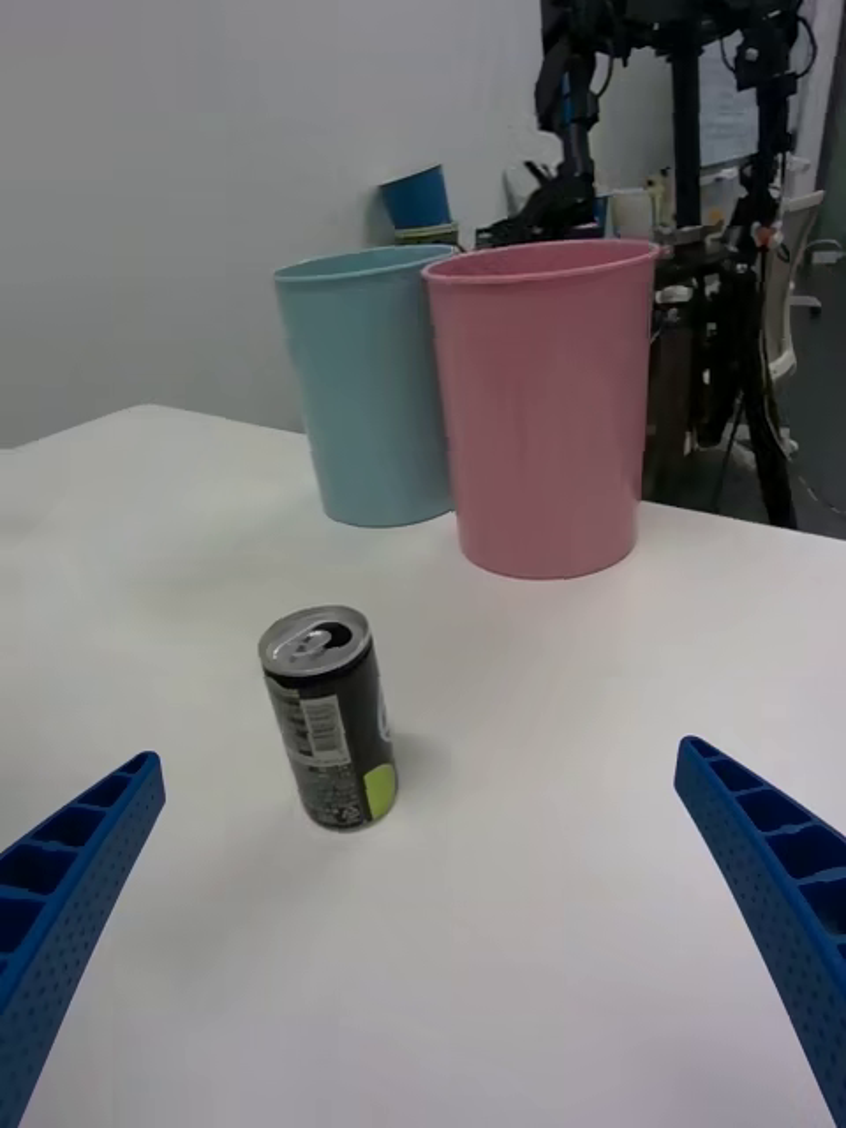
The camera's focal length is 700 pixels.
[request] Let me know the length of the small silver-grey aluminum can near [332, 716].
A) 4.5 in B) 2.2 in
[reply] A) 4.5 in
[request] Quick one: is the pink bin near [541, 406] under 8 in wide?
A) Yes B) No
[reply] A) Yes
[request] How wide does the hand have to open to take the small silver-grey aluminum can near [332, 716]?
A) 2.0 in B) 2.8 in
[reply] A) 2.0 in
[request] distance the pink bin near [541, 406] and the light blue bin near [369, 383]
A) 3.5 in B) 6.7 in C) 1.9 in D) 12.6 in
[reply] B) 6.7 in
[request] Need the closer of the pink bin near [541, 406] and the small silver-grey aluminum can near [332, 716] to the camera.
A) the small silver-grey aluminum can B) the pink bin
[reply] A) the small silver-grey aluminum can
